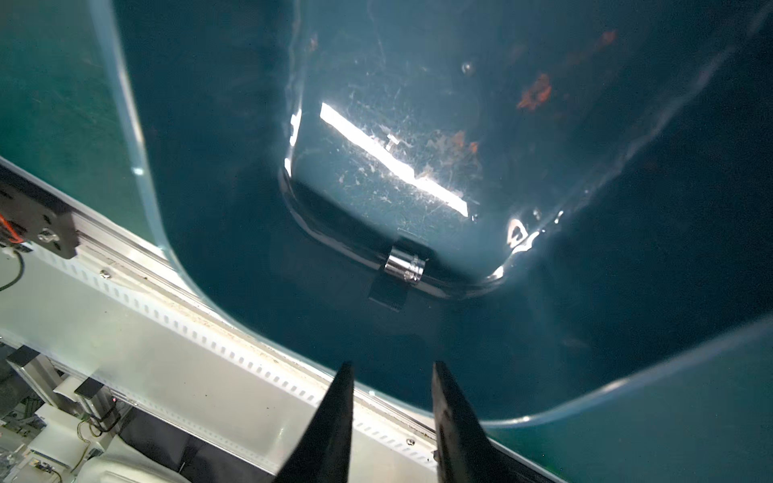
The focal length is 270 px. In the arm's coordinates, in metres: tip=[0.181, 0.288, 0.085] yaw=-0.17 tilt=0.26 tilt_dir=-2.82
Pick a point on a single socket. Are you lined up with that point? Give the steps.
Single socket: at (404, 268)
Where the gripper would land: (414, 264)
Gap right in the image ≈ -0.006 m
Gap up in the image ≈ -0.003 m
Image right, in the arm's axes = (cos(yaw), sin(yaw)) = (cos(-0.17), sin(-0.17)) = (0.986, -0.169)
Image up, in the arm's axes = (-sin(yaw), cos(yaw)) = (0.169, 0.986)
Move = gap right * image right + gap up * image up = -0.006 * (0.986, -0.169) + (-0.003) * (0.169, 0.986) = (-0.006, -0.002) m
New position = tip + move = (0.181, 0.288) + (-0.006, -0.002) = (0.175, 0.286) m
Distance to move = sqrt((-0.006)^2 + (-0.002)^2) = 0.006 m
Lined up (within 0.02 m)? 0.006 < 0.02, so yes
